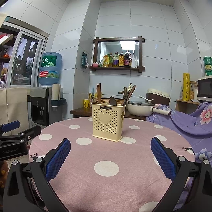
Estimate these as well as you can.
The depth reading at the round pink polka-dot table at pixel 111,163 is 10.4 in.
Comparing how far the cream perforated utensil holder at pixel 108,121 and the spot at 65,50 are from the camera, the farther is the spot at 65,50.
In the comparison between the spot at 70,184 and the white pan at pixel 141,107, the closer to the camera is the spot at 70,184.
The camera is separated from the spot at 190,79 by 39.0 in.
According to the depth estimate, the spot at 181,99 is 42.5 in from the camera.
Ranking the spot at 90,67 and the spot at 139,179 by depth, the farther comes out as the spot at 90,67.
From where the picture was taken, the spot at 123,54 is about 48.7 in away.
